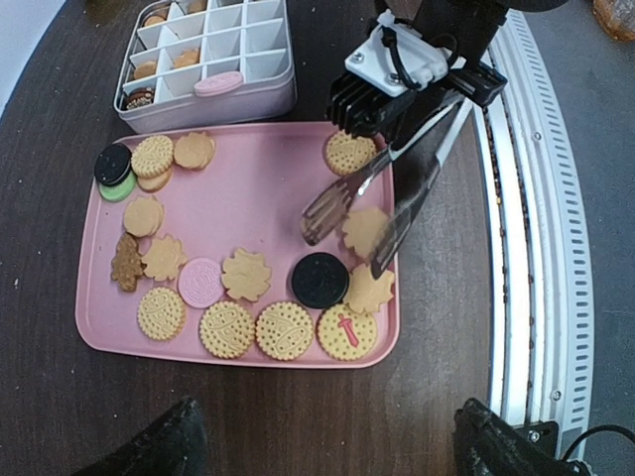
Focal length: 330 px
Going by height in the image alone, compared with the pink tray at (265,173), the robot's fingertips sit lower.
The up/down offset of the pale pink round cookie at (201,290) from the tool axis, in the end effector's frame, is 0.058 metres down.
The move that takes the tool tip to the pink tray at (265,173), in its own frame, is 0.060 metres to the left, 0.026 metres up and 0.239 metres forward.
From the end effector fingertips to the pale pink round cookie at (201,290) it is 0.209 metres.
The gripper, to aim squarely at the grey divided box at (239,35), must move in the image up.
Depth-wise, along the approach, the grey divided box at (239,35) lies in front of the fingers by 0.291 metres.
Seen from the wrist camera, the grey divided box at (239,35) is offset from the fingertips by 0.094 metres to the left.
